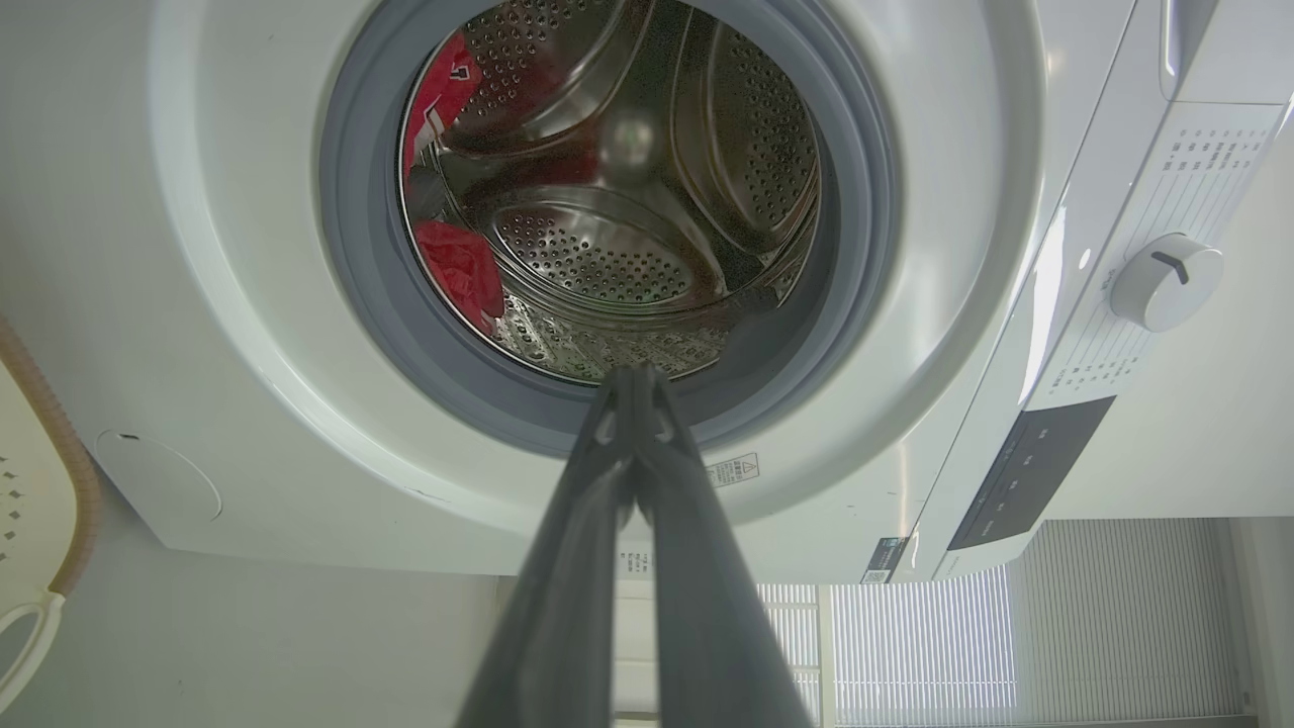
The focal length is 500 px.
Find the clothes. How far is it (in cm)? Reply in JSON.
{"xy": [459, 267], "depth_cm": 52.9}
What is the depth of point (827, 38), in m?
0.243
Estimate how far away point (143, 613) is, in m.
0.471
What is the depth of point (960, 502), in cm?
38.7
